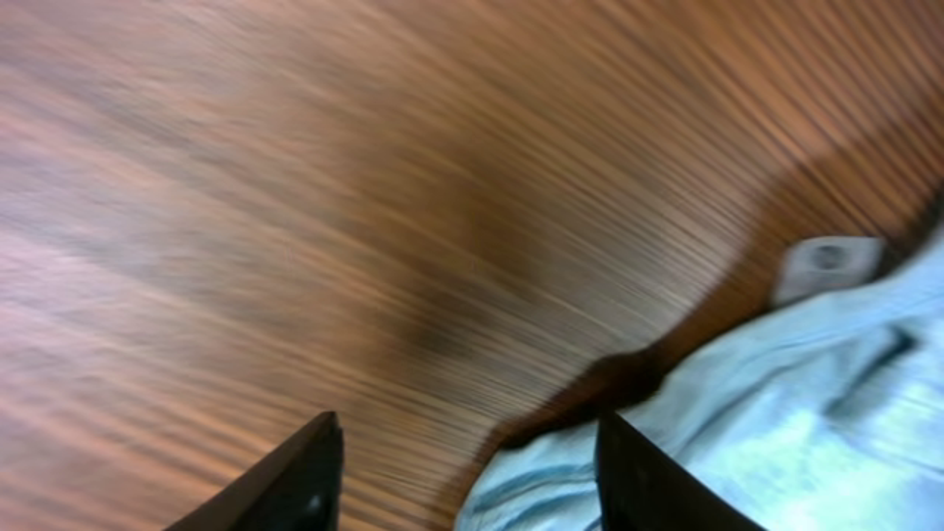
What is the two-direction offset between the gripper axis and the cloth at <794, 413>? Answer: 94 millimeters to the right / 26 millimeters down
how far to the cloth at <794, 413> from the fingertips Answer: approx. 103 millimeters
